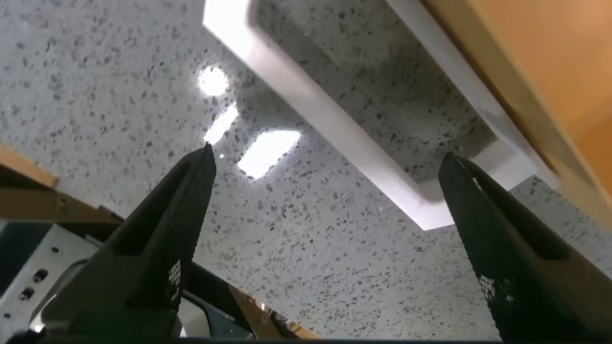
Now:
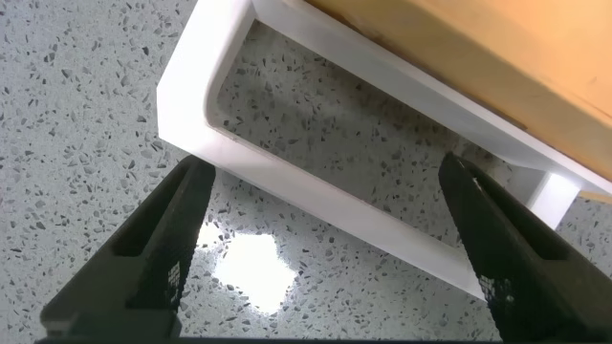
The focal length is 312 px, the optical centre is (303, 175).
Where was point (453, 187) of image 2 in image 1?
on the gripper
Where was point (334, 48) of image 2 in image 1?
out of view
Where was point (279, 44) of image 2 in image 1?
out of view
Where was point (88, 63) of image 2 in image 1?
out of view
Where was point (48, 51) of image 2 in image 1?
out of view
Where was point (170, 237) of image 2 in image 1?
on the gripper
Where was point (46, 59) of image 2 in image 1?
out of view
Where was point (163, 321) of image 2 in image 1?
on the gripper
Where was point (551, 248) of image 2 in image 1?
on the gripper
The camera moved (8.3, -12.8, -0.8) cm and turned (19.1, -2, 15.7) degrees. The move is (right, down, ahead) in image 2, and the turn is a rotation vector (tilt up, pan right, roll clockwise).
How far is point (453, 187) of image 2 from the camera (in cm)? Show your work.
In image 1: it moves with the camera, so can't triangulate
Estimated depth ≈ 11.4 cm
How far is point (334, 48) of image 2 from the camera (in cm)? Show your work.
In image 1: out of view, so can't triangulate
Estimated depth ≈ 10.6 cm
